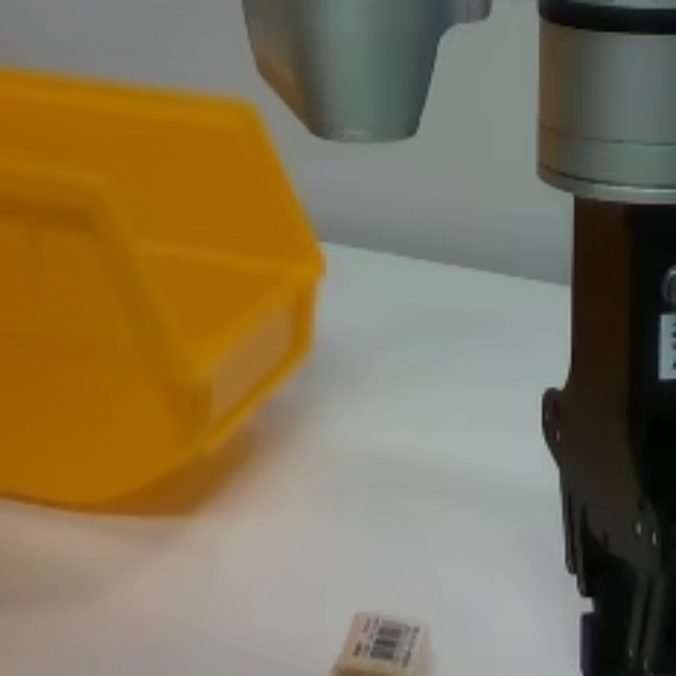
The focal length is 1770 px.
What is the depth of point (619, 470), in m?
0.449
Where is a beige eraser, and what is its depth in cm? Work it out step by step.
Position in the image: (383, 654)
Edge pixels: (339, 655), (426, 655)
Size in the image = 426 - 339 = 87 px
Actual size ≈ 2.4 cm
Distance = focal length * actual size / size in the image = 1770 * 2.4 / 87 = 48.8 cm
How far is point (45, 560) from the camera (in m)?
0.557
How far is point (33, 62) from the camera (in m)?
0.989
